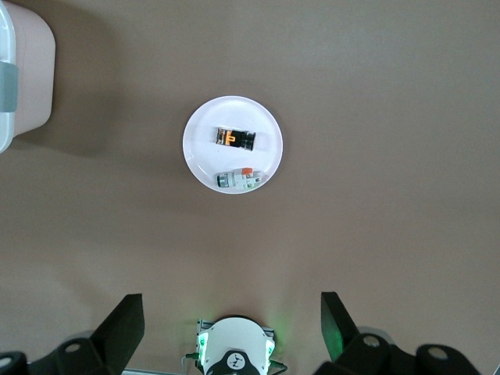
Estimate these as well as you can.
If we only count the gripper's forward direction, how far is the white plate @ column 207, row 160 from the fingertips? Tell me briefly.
About 16.8 in along the axis.
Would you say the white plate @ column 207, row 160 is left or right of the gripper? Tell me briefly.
Left, no doubt.
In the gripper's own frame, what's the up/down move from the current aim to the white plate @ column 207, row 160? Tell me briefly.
2.6 in up relative to the gripper axis.
